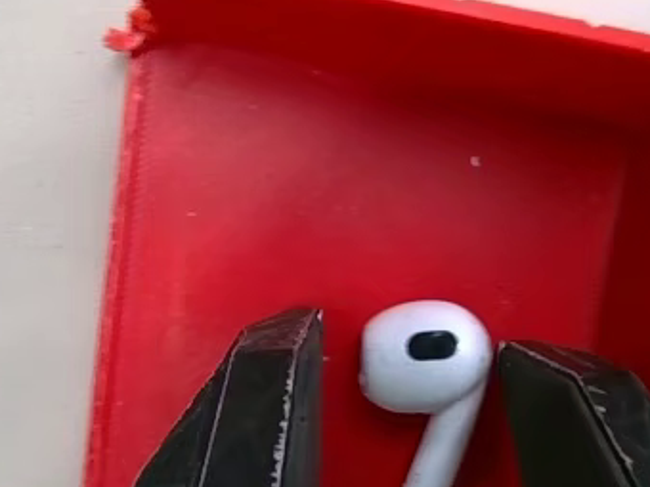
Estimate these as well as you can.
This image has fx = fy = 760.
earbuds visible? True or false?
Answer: True.
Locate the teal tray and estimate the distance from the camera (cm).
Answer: No teal tray in view.
